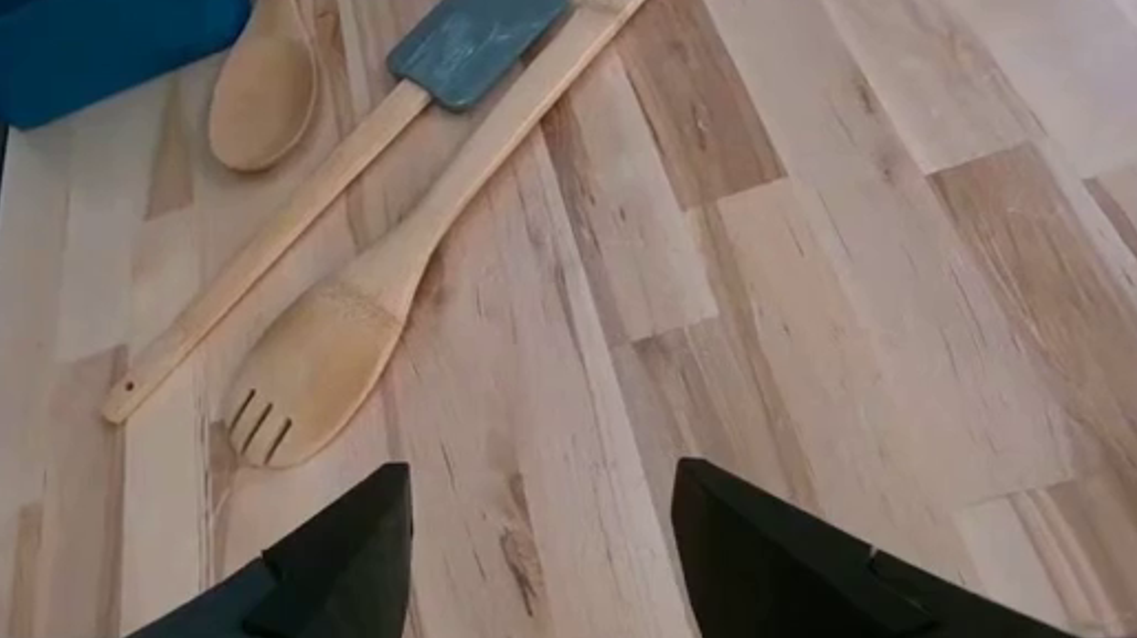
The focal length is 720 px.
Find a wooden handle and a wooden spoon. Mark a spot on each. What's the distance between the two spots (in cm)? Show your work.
Wooden handle: pixel (160, 356), depth ≈ 33.8 cm
Wooden spoon: pixel (263, 96), depth ≈ 38.4 cm
Difference in the image plane ≈ 14.5 cm
Depth difference = 38.4 - 33.8 = 4.6 cm
Total distance = √(difference in the image plane² + depth difference²) = √(14.5² + 4.6²) = 15.2 cm
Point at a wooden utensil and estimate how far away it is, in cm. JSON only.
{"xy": [303, 385], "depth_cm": 30.1}
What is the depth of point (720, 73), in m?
0.313
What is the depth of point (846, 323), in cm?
25.6
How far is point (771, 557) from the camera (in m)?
0.076
